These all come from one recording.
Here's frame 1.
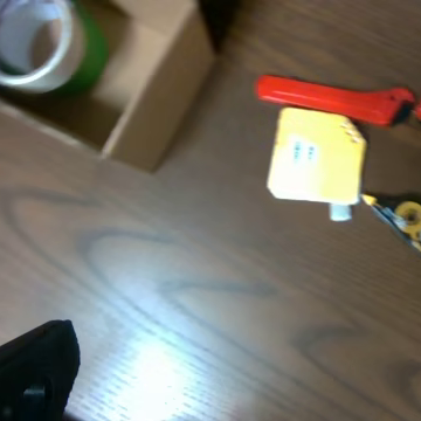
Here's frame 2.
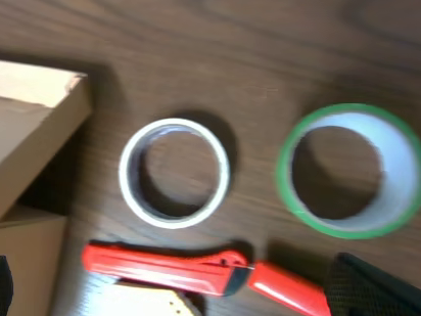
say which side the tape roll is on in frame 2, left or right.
Right

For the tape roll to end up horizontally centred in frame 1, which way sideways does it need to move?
Right

